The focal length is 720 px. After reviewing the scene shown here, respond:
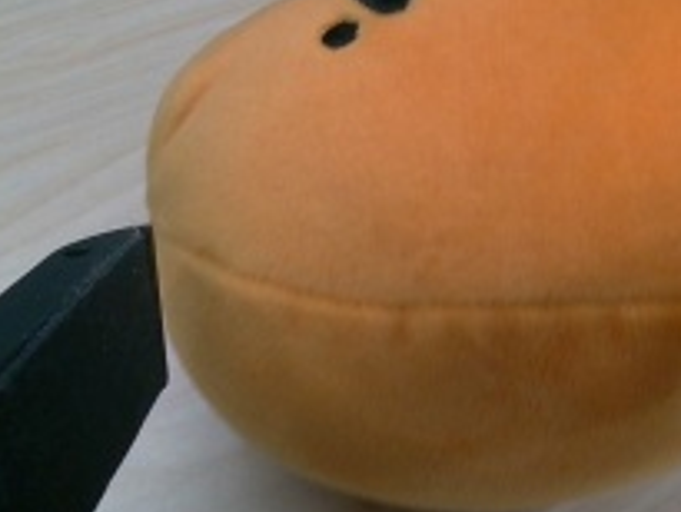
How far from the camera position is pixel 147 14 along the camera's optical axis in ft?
0.926

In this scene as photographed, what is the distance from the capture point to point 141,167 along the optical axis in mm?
235

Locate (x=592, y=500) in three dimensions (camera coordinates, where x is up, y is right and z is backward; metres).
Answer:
(-0.058, 0.060, -0.168)

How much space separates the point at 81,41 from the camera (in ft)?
0.896

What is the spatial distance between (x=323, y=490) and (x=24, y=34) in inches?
8.14

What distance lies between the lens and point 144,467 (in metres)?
0.178

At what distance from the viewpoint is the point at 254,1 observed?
286 millimetres

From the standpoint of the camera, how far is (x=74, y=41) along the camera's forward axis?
27.3cm

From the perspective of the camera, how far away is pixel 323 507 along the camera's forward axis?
17.1 centimetres

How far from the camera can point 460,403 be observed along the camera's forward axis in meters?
0.099

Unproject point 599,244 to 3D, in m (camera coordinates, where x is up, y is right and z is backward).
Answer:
(0.002, 0.034, -0.092)

